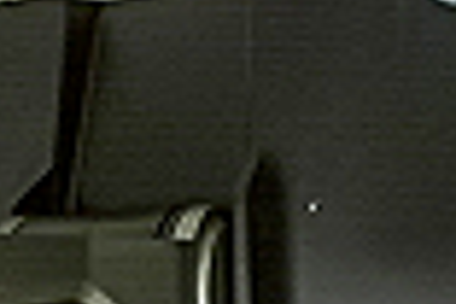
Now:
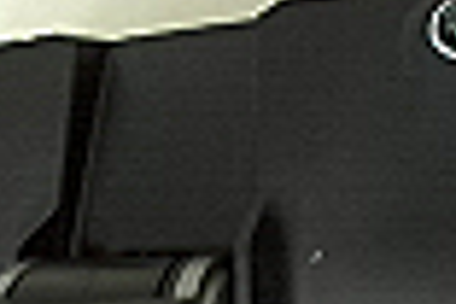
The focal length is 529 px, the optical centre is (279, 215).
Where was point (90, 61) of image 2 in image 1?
[82, 20]
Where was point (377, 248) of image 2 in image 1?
[373, 195]
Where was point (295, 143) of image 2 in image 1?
[290, 93]
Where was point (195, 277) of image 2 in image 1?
[195, 219]
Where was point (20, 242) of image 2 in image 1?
[14, 201]
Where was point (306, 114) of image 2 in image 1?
[302, 64]
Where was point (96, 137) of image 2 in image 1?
[89, 97]
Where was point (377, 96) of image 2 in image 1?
[372, 45]
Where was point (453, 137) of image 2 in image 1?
[448, 84]
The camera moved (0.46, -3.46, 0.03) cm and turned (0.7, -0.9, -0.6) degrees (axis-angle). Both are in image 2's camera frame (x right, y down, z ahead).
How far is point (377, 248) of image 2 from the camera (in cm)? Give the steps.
Match in image 1: (373, 195)
Lens distortion: small
With the camera's turn undone = (373, 195) rotated by (-0.7, 0.9, 0.6) degrees = (382, 202)
Shift in y = 202 − 248 = -46 px
Pixels from centre = 202 − 215 = -13 px
Depth = (focal length × move down − pixels from centre × move ahead) / shift = (529 × (-3.46) − (-13) × 0.03) / (-46) = (-1830.34 − (-0.39)) / (-46) = -1829.95 / (-46) = 39.8 cm
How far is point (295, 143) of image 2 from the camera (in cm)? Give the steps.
Match in image 1: (290, 93)
Lens distortion: small
With the camera's turn undone = (290, 93) rotated by (-0.7, 0.9, 0.6) degrees = (300, 100)
Shift in y = 100 − 143 = -43 px
Pixels from centre = 100 − 215 = -115 px
Depth = (focal length × move down − pixels from centre × move ahead) / shift = (529 × (-3.46) − (-115) × 0.03) / (-43) = (-1830.34 − (-3.45)) / (-43) = -1826.89 / (-43) = 42.5 cm
